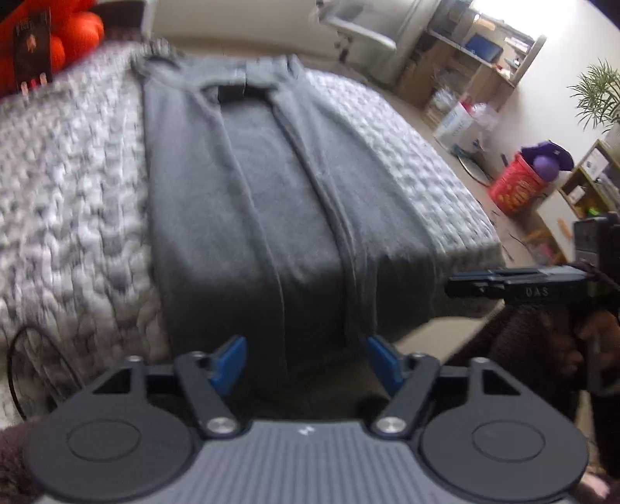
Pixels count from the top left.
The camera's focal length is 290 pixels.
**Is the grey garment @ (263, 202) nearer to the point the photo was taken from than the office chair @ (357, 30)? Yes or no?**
yes

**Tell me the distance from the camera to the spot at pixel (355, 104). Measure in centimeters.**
45.8 centimetres

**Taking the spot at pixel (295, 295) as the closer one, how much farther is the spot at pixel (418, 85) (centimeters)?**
171.0 centimetres

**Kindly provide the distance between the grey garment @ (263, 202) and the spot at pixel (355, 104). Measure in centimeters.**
34.9 centimetres

